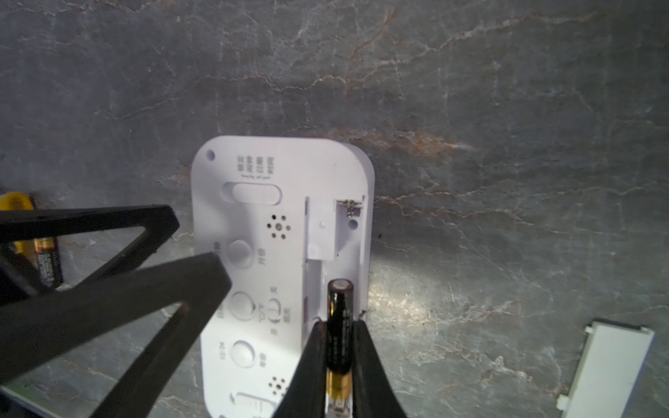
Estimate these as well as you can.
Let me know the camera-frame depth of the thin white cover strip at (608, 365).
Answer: ~12.1cm
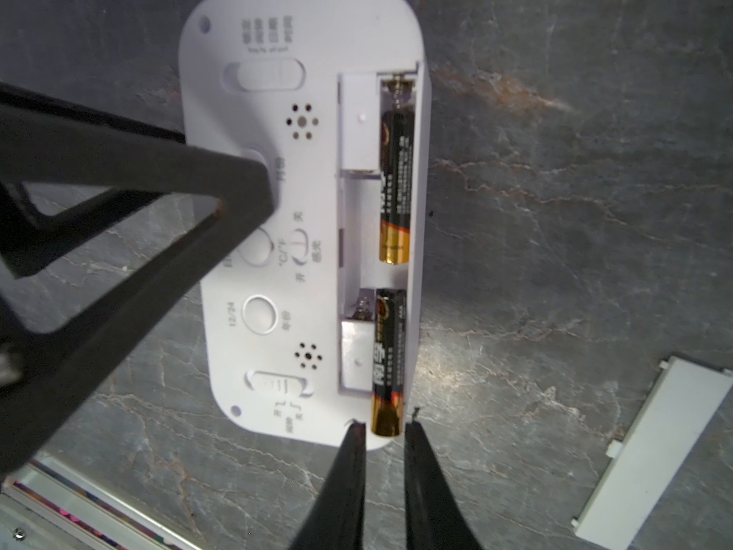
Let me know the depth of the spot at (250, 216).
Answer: ~9.2cm
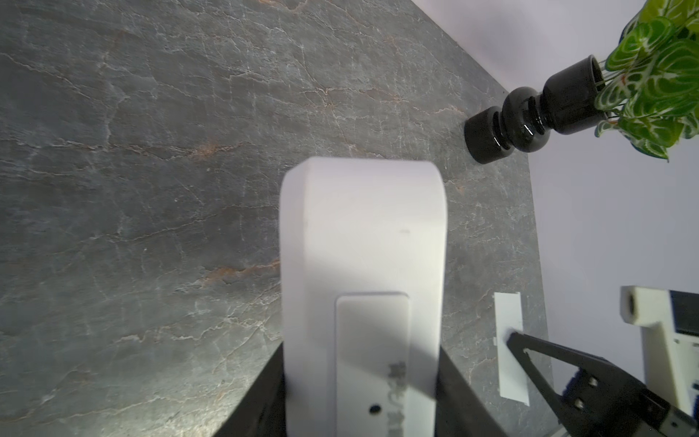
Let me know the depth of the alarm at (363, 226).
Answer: ~5.7cm
